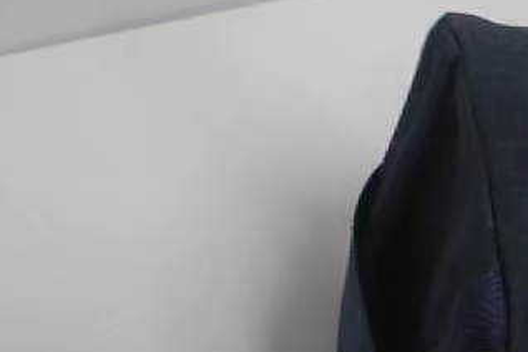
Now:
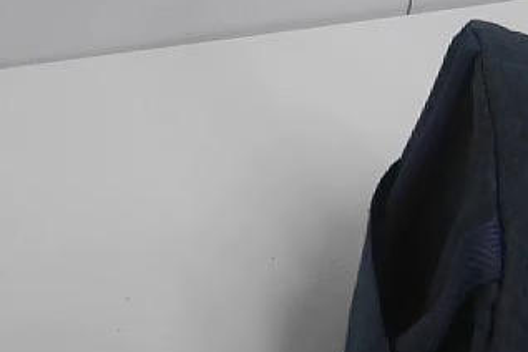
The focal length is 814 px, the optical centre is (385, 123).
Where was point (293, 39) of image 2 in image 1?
[259, 14]
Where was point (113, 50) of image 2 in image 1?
[69, 40]
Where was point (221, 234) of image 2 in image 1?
[199, 238]
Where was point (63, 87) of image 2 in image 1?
[18, 85]
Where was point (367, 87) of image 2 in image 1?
[342, 63]
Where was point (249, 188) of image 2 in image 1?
[225, 184]
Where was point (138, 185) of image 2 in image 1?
[106, 189]
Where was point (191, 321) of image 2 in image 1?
[174, 336]
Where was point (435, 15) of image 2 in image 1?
out of view
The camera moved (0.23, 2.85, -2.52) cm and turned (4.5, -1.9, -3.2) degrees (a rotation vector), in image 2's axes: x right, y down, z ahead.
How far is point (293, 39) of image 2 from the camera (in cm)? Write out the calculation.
Same point in image 1: (259, 14)
Lens distortion: small
Without the rotation = (259, 14) rotated by (-4.5, 1.9, 3.2) degrees = (292, 73)
Disparity in y = 73 − 39 = 34 px
Pixels from centre = 73 − 123 = -50 px
Depth = (focal length × move down − pixels from centre × move ahead) ÷ disparity = (814 × 2.85 − (-50) × (-2.52)) ÷ 34 = (2319.9 − 126) ÷ 34 = 2193.9 ÷ 34 = 64.5 cm
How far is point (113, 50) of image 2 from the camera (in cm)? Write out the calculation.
Same point in image 1: (69, 40)
Lens distortion: small
Without the rotation = (69, 40) rotated by (-4.5, 1.9, 3.2) degrees = (105, 88)
Disparity in y = 88 − 50 = 38 px
Pixels from centre = 88 − 123 = -35 px
Depth = (focal length × move down − pixels from centre × move ahead) ÷ disparity = (814 × 2.85 − (-35) × (-2.52)) ÷ 38 = (2319.9 − 88.2) ÷ 38 = 2231.7 ÷ 38 = 58.7 cm
